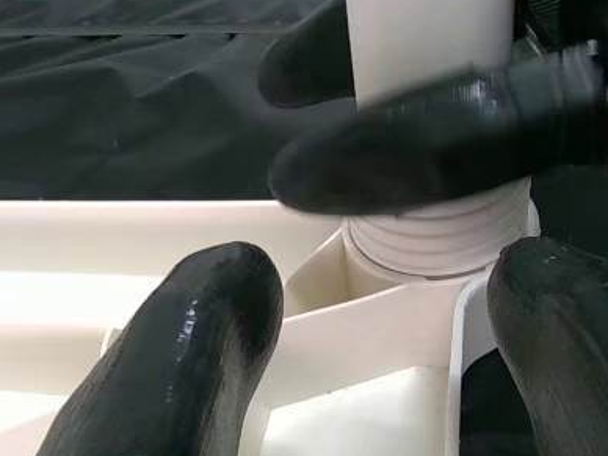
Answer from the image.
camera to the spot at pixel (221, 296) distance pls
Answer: around 7.9 centimeters
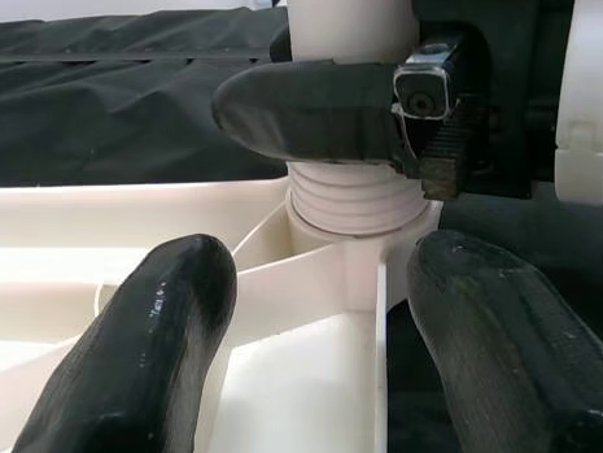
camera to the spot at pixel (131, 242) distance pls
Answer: around 22.0 centimeters
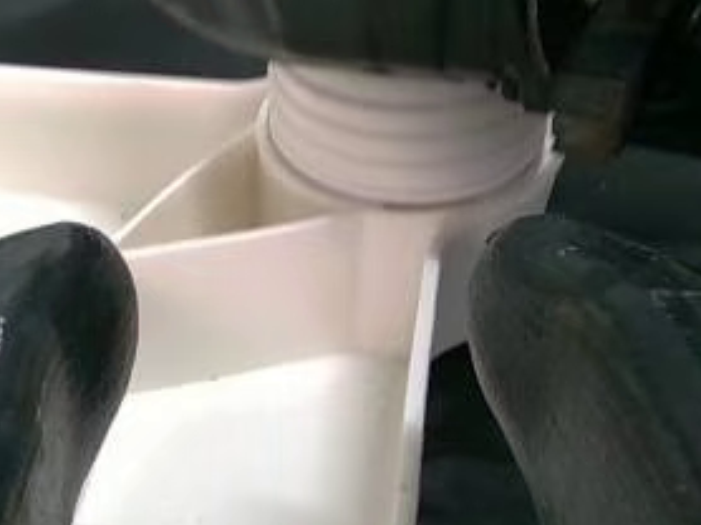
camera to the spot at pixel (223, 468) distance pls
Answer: around 15.5 centimeters
